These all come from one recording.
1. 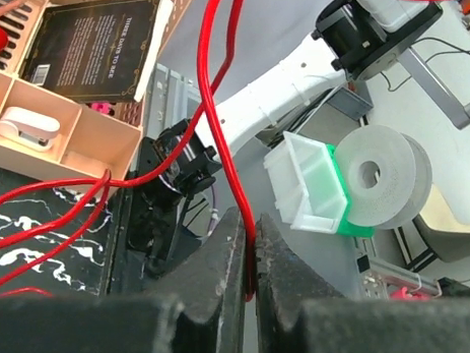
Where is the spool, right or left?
right

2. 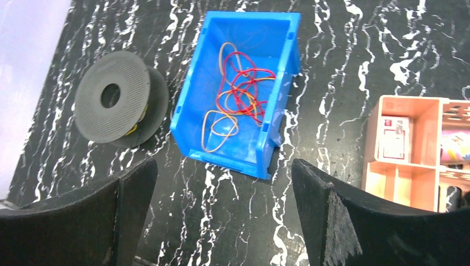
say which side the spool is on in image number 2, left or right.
left

